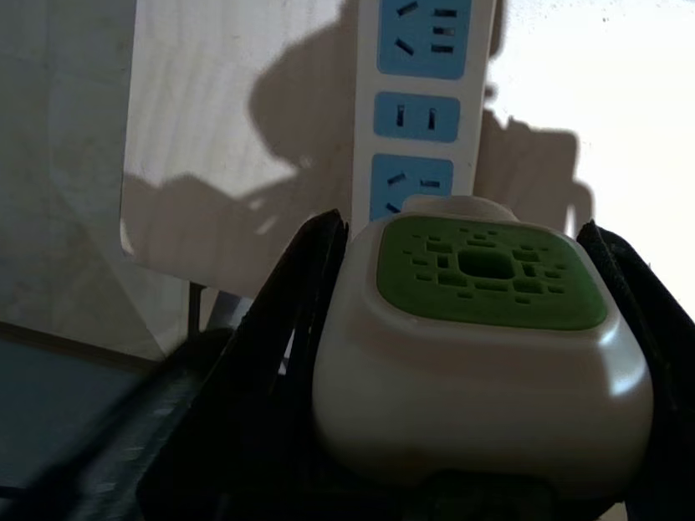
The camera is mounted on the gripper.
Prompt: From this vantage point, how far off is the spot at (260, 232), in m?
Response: 0.293

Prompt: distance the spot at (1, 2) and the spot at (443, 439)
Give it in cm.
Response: 124.9

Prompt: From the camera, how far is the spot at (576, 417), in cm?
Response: 6.9

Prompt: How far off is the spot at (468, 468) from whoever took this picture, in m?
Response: 0.072

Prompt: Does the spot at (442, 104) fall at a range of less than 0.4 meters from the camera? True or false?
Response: true

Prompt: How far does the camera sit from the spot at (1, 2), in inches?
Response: 41.0

